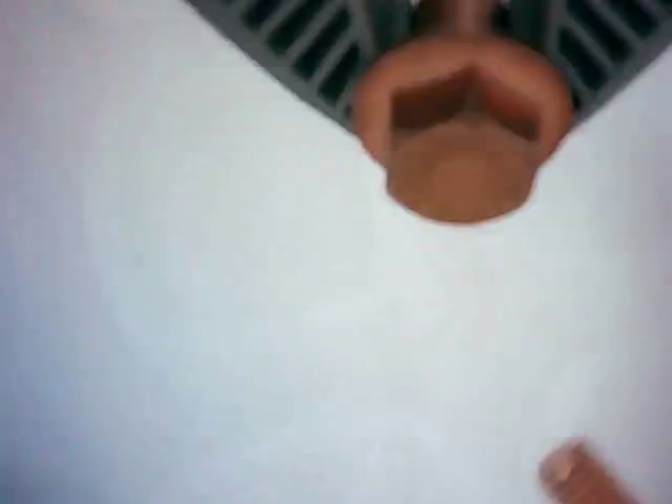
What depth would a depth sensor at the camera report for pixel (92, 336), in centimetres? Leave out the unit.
21.5
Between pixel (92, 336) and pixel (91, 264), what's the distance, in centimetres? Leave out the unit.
3.7
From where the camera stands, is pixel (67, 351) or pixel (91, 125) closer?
pixel (91, 125)
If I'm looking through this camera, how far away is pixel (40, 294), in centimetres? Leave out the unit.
20.6
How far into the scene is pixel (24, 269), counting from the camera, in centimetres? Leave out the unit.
20.1
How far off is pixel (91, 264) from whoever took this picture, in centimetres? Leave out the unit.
19.9
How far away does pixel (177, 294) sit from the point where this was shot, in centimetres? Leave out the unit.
20.6
